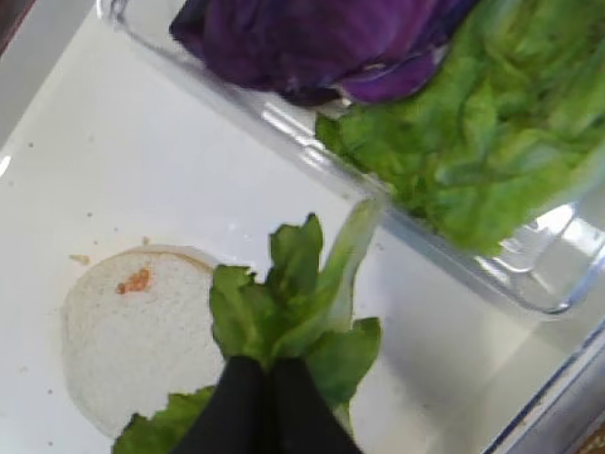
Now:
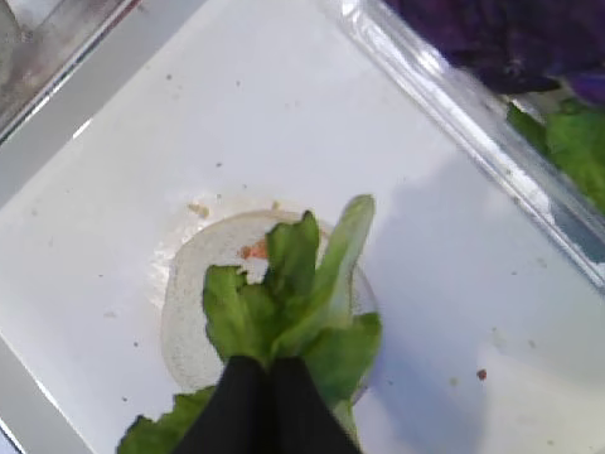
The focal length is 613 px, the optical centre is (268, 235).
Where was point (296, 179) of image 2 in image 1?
[158, 214]
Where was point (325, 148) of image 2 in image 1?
[177, 181]
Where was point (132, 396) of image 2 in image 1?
[55, 439]
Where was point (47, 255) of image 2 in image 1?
out of view
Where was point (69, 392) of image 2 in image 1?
[0, 447]
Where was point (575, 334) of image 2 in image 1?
[421, 304]
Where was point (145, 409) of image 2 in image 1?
[69, 449]
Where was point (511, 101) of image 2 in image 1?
[318, 111]
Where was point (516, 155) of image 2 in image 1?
[334, 157]
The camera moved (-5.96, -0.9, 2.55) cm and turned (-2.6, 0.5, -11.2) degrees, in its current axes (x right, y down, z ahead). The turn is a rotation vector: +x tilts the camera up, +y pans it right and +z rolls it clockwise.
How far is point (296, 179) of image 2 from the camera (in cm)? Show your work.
In image 1: (158, 214)
Lens distortion: small
Without the rotation = (158, 214) rotated by (2.6, -0.5, 11.2) degrees = (161, 165)
Disparity in x = 161 - 296 = -135 px
Pixels from centre = 161 - 268 = -107 px
Depth = (focal length · move right - pixels from centre · move ahead) / disparity = (613 · (-5.96) - (-107) · 2.55) / (-135) = (-3653.48 - (-272.85)) / (-135) = -3380.63 / (-135) = 25.0 cm
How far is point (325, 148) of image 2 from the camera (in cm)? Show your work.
In image 1: (177, 181)
Lens distortion: small
Without the rotation = (177, 181) rotated by (2.6, -0.5, 11.2) degrees = (186, 136)
Disparity in x = 186 - 325 = -139 px
Pixels from centre = 186 - 268 = -82 px
Depth = (focal length · move right - pixels from centre · move ahead) / disparity = (613 · (-5.96) - (-82) · 2.55) / (-139) = (-3653.48 - (-209.1)) / (-139) = -3444.38 / (-139) = 24.8 cm
